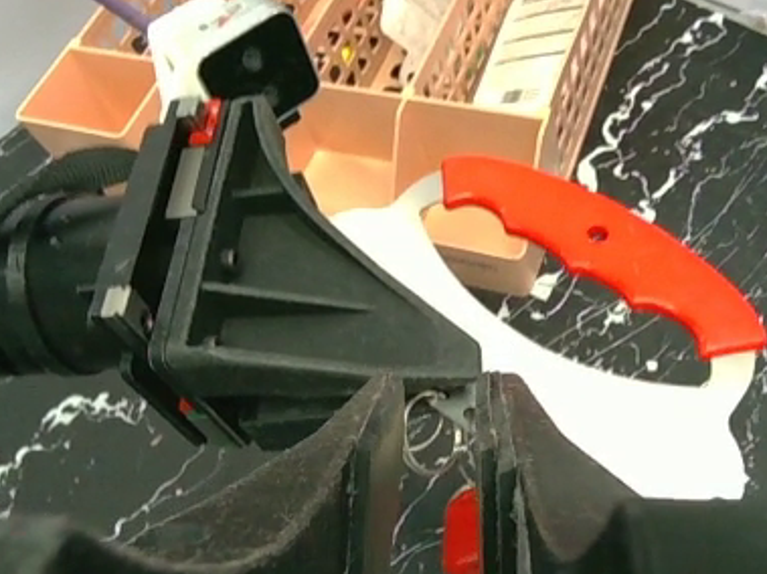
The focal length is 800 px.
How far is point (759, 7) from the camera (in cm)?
56.8
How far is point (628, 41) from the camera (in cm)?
56.7
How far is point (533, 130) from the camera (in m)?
0.43
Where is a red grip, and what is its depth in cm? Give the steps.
Location: (604, 243)
Opposite edges: (453, 158), (765, 342)
Apparent size = √((765 - 453)² + (342 - 158)²) = 362 px
Actual size ≈ 11.2 cm
Distance = focal length · actual size / apparent size = 800 · 11.2 / 362 = 24.8 cm
